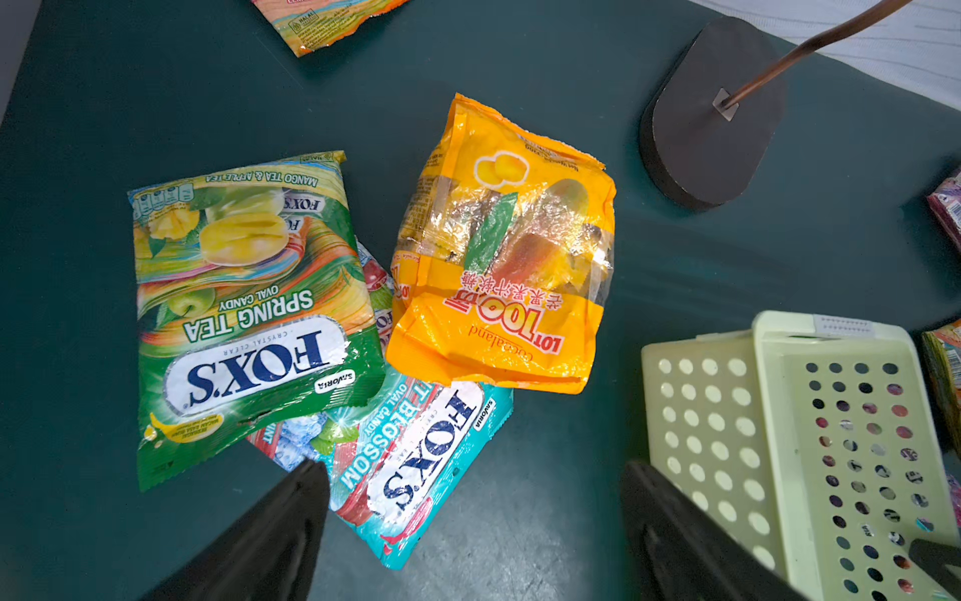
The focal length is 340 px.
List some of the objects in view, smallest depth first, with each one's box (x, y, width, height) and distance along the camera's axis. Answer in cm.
green candy bag: [129, 151, 255, 339]; 19.6 cm
light blue candy bag: [250, 249, 263, 320]; 21.3 cm
orange candy bag: [386, 94, 230, 300]; 22.4 cm
black lamp base: [640, 17, 146, 193]; 31.0 cm

